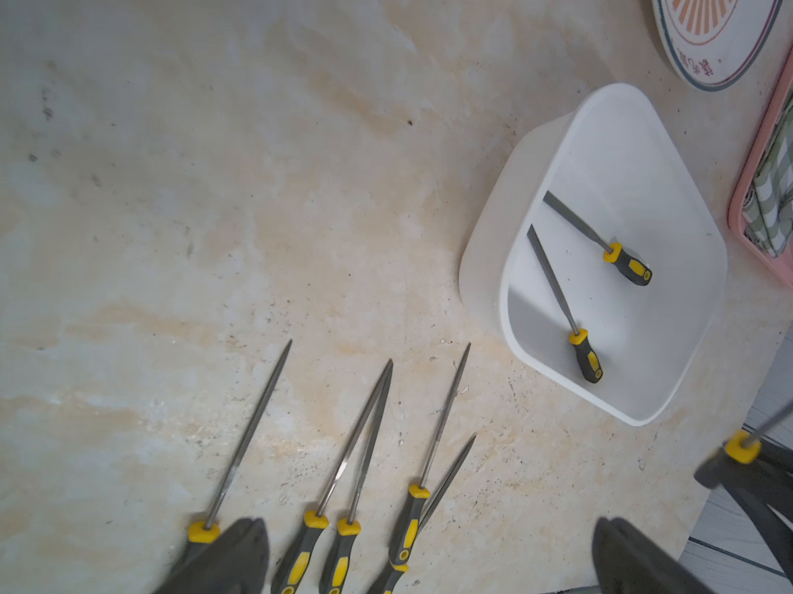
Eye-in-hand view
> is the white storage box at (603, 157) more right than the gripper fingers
Yes.
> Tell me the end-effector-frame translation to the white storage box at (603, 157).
Right by 13.8 centimeters, up by 7.5 centimeters and forward by 21.8 centimeters.
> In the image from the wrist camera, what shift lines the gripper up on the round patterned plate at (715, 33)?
Right by 25.6 centimeters and up by 16.2 centimeters.
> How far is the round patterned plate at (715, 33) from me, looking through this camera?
29.9 centimeters.
